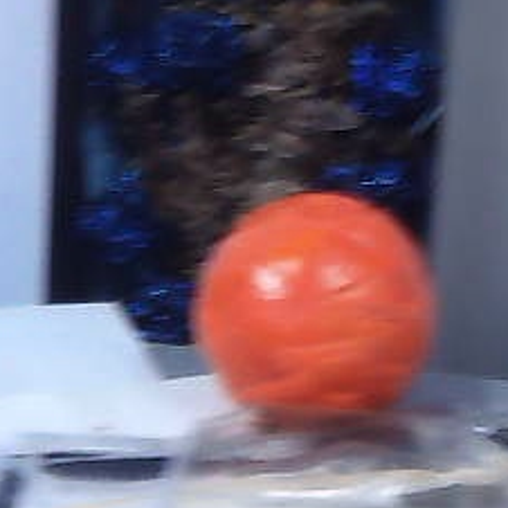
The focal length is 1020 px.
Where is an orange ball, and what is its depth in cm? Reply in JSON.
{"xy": [315, 293], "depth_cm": 30.2}
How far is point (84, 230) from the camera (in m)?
0.565
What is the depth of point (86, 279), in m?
0.564
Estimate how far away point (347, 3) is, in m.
0.575
